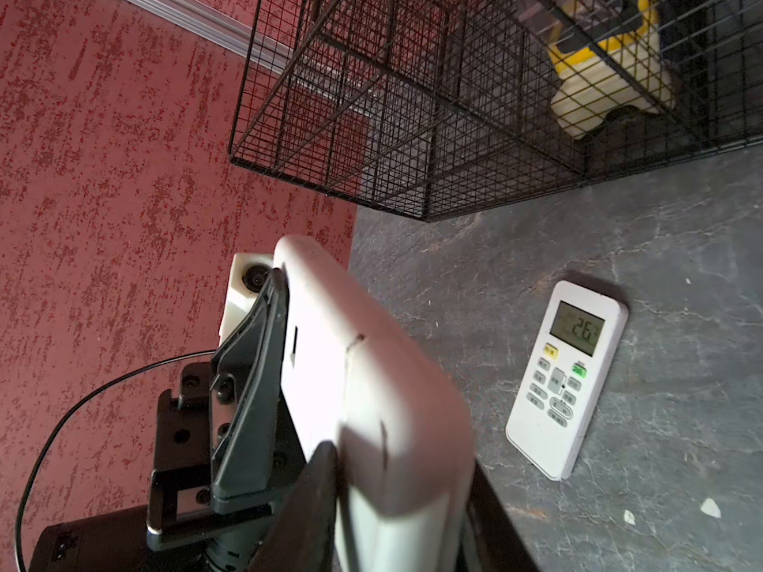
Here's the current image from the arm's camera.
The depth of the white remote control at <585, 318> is 28.7 cm.
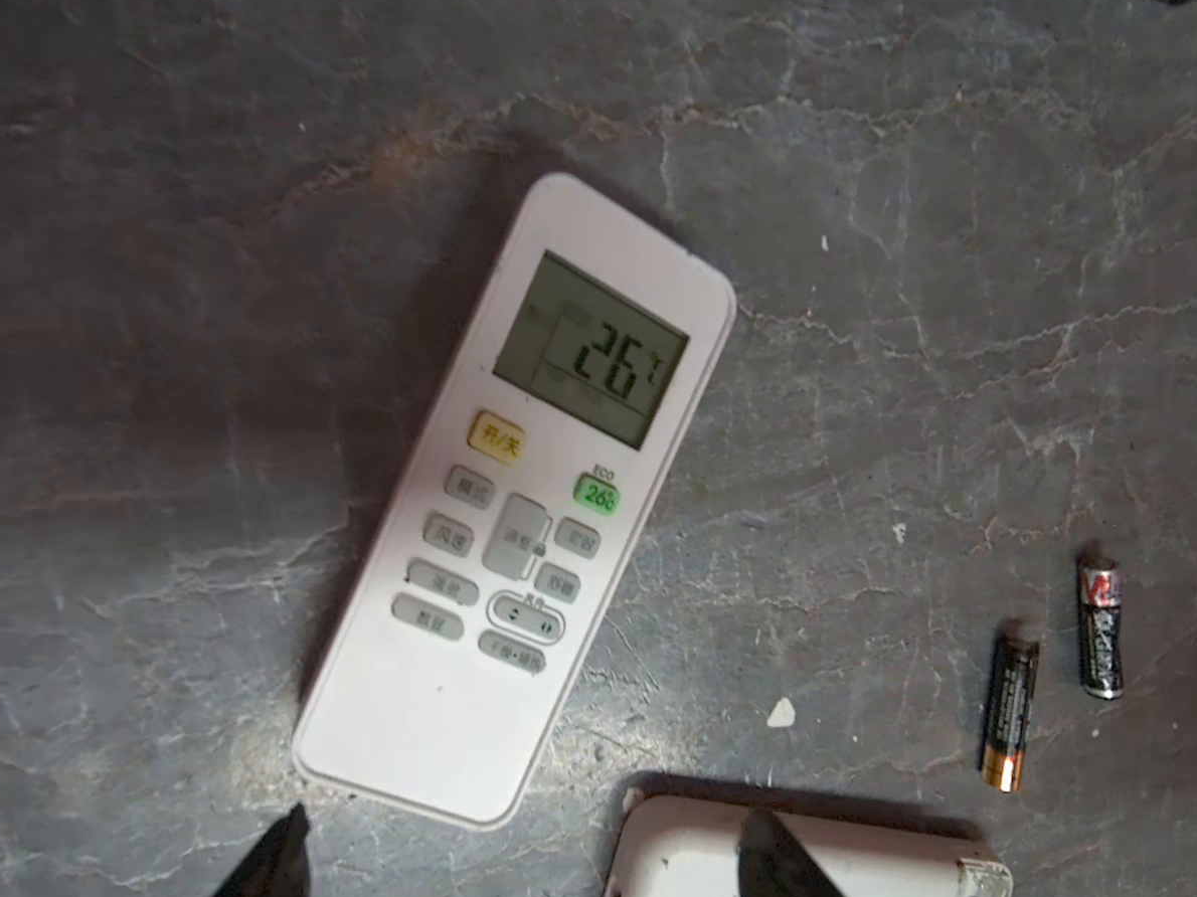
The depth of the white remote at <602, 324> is 14.7 cm.
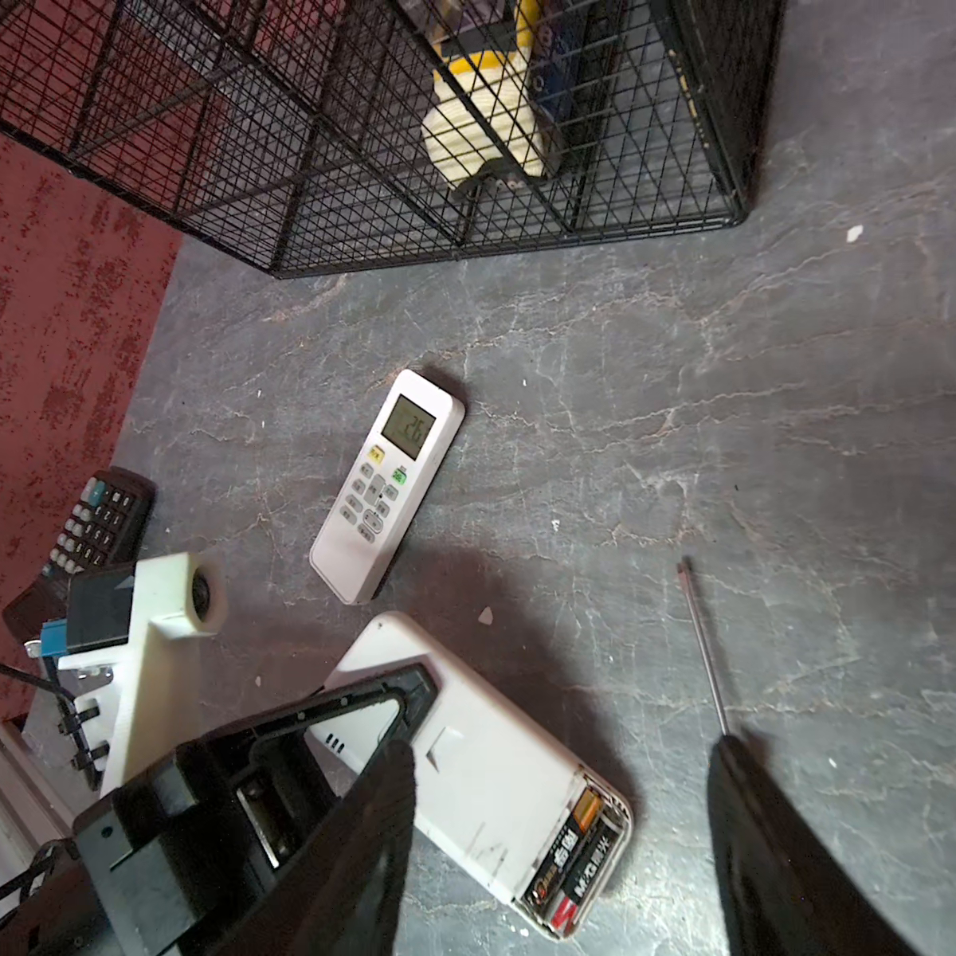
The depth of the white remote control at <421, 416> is 31.7 cm.
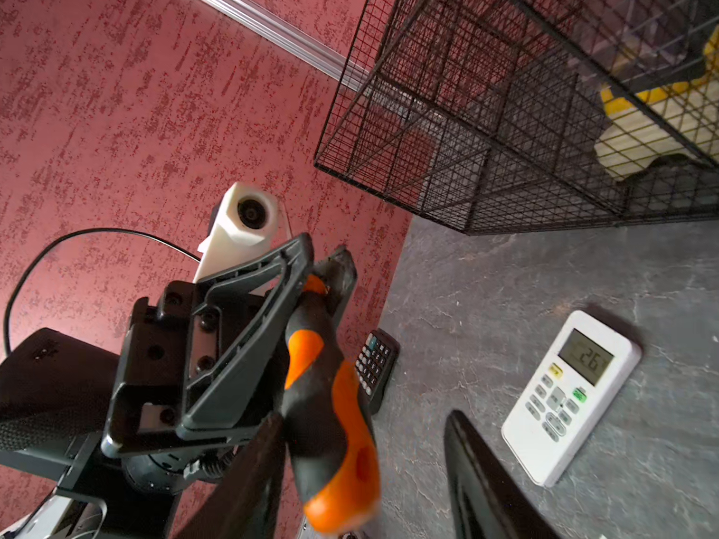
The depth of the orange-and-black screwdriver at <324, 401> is 9.2 cm.
